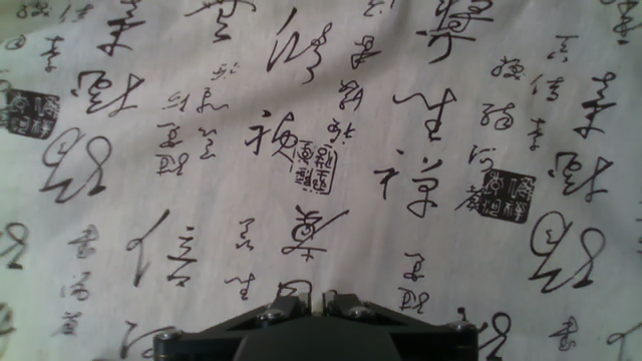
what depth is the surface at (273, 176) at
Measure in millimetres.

The distance from the camera to the surface at (273, 176) is 286 mm.

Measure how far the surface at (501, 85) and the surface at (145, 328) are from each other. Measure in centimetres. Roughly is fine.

distance from the surface at (501, 85) to the surface at (145, 328) is roughly 27 cm

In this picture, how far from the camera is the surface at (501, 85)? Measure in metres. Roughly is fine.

The distance from the camera to the surface at (501, 85) is 0.29 m.

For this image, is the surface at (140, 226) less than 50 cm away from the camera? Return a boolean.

true

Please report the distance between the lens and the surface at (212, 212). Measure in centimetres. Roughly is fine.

From the viewpoint of this photo, the surface at (212, 212) is 29 cm away.

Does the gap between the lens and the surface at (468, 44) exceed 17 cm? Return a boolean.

true

